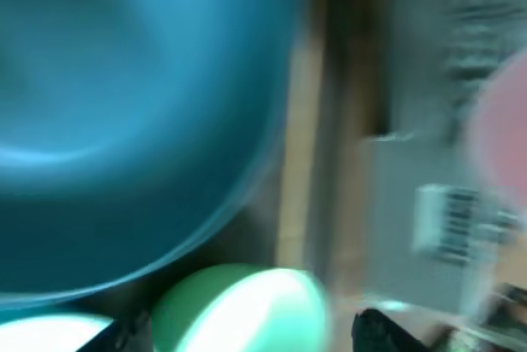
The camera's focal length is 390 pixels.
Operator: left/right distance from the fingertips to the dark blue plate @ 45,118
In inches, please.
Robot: Left by 3.4 inches.
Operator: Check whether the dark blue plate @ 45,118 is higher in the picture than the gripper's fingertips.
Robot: Yes.
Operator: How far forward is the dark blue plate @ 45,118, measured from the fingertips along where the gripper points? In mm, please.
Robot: 90 millimetres.
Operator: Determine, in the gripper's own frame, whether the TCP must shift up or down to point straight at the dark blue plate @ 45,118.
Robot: Up.
